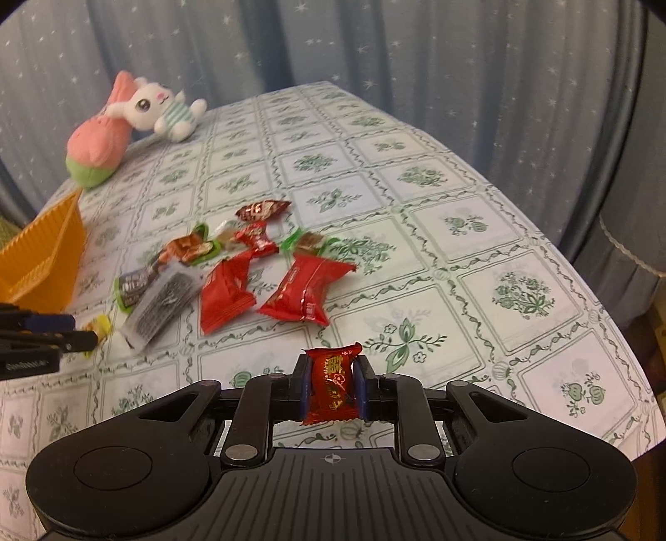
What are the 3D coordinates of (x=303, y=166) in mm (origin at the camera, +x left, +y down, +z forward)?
(35, -152, 367)

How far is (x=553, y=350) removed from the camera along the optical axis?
0.566ft

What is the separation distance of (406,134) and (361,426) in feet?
1.26

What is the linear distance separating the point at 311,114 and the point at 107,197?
0.39m

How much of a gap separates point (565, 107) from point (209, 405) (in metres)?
1.16

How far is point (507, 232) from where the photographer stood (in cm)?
24.7

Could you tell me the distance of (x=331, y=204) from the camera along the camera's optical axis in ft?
1.00

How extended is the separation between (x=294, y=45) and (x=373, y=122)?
45.5cm

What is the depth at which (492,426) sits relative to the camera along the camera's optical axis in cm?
6.1

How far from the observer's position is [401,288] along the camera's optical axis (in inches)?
8.93

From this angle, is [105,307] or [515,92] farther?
[515,92]

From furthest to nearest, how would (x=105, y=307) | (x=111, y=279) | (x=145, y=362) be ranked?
(x=111, y=279) > (x=105, y=307) > (x=145, y=362)

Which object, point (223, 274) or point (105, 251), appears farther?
point (105, 251)

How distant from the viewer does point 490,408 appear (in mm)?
75

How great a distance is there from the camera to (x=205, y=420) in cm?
7.3

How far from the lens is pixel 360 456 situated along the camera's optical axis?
0.06 m

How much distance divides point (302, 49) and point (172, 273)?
28.39 inches

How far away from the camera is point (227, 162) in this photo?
40.1 centimetres

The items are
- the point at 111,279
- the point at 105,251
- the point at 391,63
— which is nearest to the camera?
the point at 111,279

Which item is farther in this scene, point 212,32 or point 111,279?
point 212,32

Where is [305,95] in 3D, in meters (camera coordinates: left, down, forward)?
(0.058, -0.416, 0.580)

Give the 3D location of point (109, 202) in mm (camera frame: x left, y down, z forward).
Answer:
(370, -143, 407)

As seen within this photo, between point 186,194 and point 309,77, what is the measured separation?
0.56 m
